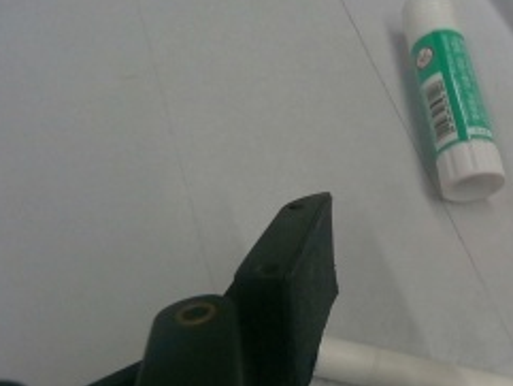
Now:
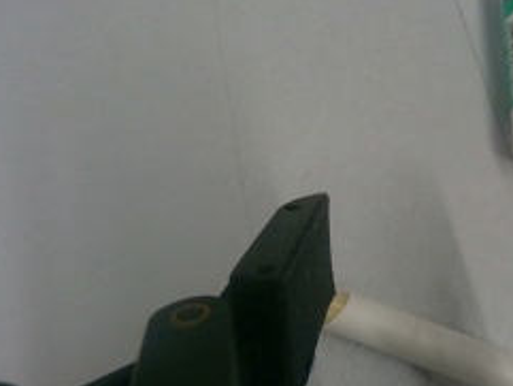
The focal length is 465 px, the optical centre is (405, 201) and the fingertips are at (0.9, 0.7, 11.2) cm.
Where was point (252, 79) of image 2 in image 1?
[203, 156]
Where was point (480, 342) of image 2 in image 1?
[438, 363]
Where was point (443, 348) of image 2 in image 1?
[406, 372]
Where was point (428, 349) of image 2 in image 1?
[392, 374]
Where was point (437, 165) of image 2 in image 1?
[378, 213]
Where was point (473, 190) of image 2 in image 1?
[412, 231]
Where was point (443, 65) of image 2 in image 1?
[373, 127]
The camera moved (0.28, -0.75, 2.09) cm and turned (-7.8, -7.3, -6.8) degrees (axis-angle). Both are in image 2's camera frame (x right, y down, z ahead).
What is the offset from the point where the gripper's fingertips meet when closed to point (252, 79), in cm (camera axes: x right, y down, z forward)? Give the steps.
Same point in image 1: (203, 156)
Lens distortion: small
Corrected for the turn = (203, 156) rotated by (7.8, 7.3, 6.8) degrees = (276, 74)
Parallax in x = 276 − 252 = 24 px
Pixels from centre = 276 − 405 = -129 px
Depth = (focal length × move right − pixels from centre × move ahead) ÷ parallax = (465 × 0.28 − (-129) × 2.09) ÷ 24 = (130.2 − (-269.61)) ÷ 24 = 399.81 ÷ 24 = 16.7 cm
Right of the camera = (x − centre x) × depth ÷ focal length = (252 − 405) × 16.7 ÷ 465 = -5.5 cm
Down from the camera = (y − centre y) × depth ÷ focal length = (79 − 201) × 16.7 ÷ 465 = -4.4 cm
From the fingertips = (right, down, depth) − fingertips = (-5.5, -4.4, 16.7) − (0.9, 0.7, 11.2) = (-6.4, -5.1, 5.5) cm
Would the fingertips close on that exact spot? no
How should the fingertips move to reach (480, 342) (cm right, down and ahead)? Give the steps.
Same point in image 1: (438, 363)
Lens distortion: small
Corrected for the turn = (438, 363) rotated by (7.8, 7.3, 6.8) degrees = (481, 303)
Parallax in y = 303 − 342 = -39 px
Pixels from centre = 303 − 201 = 102 px
Depth = (focal length × move down − pixels from centre × move ahead) ÷ parallax = (465 × (-0.75) − 102 × 2.09) ÷ (-39) = (-348.75 − 213.18) ÷ (-39) = -561.93 ÷ (-39) = 14.4 cm
Right of the camera = (x − centre x) × depth ÷ focal length = (480 − 405) × 14.4 ÷ 465 = 2.3 cm
Down from the camera = (y − centre y) × depth ÷ focal length = (342 − 201) × 14.4 ÷ 465 = 4.4 cm
From the fingertips = (right, down, depth) − fingertips = (2.3, 4.4, 14.4) − (0.9, 0.7, 11.2) = (1.4, 3.7, 3.2) cm
Would the fingertips close on that exact spot? no
